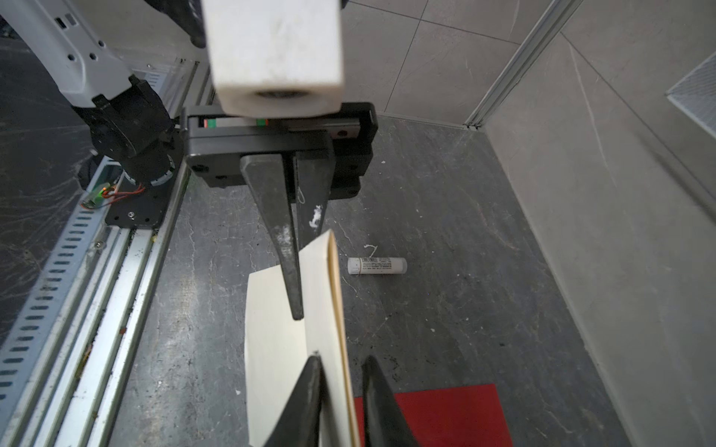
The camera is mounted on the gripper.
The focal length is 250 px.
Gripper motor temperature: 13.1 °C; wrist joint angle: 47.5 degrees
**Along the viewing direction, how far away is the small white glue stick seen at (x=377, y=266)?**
It's 41 cm away.

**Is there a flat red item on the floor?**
Yes, there is.

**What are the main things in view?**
A robot arm with a gripper, folded cream paper, a small white tube, a flat red item, metal rails, a grey floor and walls

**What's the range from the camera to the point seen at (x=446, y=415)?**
The camera is 34 cm from the point seen at (x=446, y=415).

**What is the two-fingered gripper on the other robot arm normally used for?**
It is used to grasp and hold objects so the robot can move them.

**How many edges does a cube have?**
12 edges

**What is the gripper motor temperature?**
13.1 °C

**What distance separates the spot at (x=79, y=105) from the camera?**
I'd say 29 cm.

